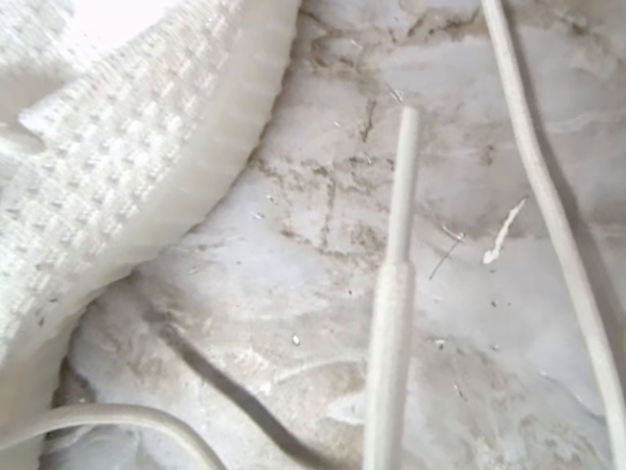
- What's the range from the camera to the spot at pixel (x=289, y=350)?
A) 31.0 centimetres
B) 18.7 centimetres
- B) 18.7 centimetres
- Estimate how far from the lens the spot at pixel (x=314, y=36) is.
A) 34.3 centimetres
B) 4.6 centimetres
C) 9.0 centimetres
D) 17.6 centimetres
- D) 17.6 centimetres
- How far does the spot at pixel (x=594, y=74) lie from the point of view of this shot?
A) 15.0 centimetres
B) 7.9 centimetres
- A) 15.0 centimetres
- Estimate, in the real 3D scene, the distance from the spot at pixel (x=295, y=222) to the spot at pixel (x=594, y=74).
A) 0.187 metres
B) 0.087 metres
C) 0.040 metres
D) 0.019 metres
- B) 0.087 metres
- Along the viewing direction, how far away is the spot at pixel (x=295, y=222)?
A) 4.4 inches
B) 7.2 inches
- B) 7.2 inches
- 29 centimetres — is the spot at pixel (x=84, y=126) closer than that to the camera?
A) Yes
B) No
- A) Yes
